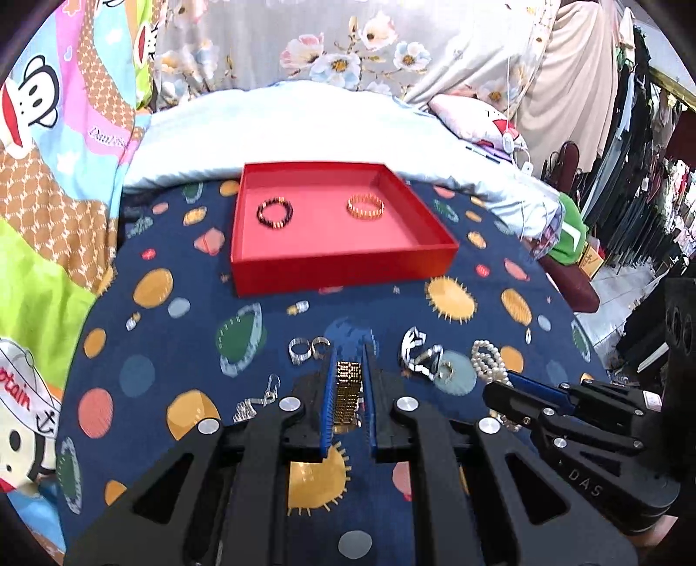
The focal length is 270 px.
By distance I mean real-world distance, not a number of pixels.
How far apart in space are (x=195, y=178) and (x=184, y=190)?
0.098ft

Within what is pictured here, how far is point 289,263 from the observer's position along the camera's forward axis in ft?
0.78

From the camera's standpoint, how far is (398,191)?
402 millimetres

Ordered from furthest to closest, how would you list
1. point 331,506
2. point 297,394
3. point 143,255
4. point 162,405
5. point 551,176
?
point 551,176, point 143,255, point 162,405, point 331,506, point 297,394

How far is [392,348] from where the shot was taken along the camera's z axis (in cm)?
24.3

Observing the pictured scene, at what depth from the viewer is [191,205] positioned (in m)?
0.36

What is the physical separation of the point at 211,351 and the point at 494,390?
8.80 inches

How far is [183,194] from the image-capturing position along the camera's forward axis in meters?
0.38

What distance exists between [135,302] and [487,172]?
31.90 inches

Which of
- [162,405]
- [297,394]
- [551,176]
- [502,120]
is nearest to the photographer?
[297,394]

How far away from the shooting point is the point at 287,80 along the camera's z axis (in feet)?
2.95

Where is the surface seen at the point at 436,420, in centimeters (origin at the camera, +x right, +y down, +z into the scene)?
(2.5, 3.9, 6.6)

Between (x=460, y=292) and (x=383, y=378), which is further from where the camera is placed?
(x=460, y=292)

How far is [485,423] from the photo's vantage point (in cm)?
6.3

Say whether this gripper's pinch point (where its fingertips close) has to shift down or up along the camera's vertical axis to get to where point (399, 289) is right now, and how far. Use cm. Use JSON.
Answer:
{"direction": "up", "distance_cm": 2.8}

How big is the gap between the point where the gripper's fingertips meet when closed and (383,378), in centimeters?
4.0

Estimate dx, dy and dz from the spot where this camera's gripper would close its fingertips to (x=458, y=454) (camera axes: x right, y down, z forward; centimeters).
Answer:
(3.2, 1.4, -7.0)

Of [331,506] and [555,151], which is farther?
[555,151]

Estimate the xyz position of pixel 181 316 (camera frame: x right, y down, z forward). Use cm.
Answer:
(-16.4, 3.3, 22.5)

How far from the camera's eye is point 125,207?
1.252ft

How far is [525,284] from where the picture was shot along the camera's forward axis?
1.123 feet

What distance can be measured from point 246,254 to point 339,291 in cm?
12.0

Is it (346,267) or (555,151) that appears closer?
(346,267)

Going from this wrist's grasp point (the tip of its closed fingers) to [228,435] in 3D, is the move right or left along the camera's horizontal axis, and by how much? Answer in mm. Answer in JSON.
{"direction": "left", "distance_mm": 35}

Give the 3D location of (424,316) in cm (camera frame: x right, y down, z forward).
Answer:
(8.0, 3.5, 27.2)

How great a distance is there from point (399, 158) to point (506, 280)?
0.34 m

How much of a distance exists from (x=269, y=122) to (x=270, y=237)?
0.47m
